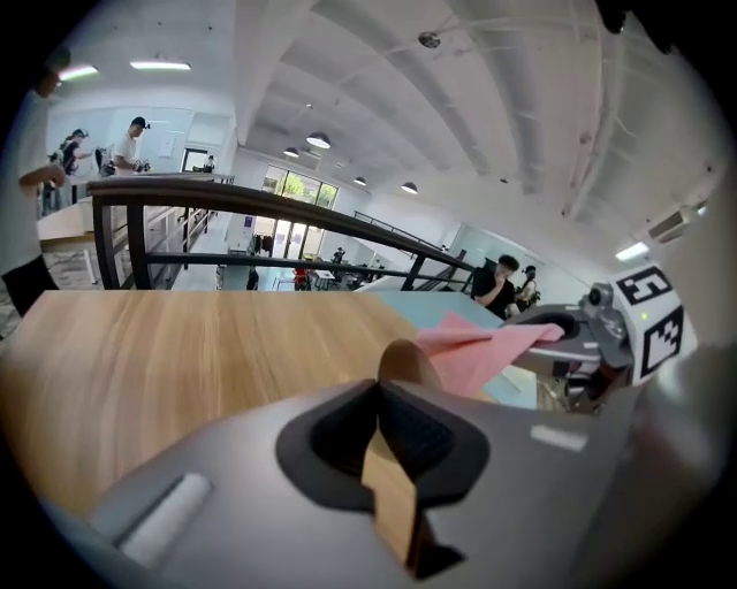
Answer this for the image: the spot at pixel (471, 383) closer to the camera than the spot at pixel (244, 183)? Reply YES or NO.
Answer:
YES.
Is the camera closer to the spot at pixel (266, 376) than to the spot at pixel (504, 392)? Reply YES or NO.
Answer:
YES.
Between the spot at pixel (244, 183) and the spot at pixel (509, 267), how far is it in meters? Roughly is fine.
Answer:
8.1 metres.
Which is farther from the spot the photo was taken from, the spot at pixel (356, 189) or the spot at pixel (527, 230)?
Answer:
The spot at pixel (356, 189).
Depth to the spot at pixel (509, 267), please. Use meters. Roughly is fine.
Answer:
1.6 metres.
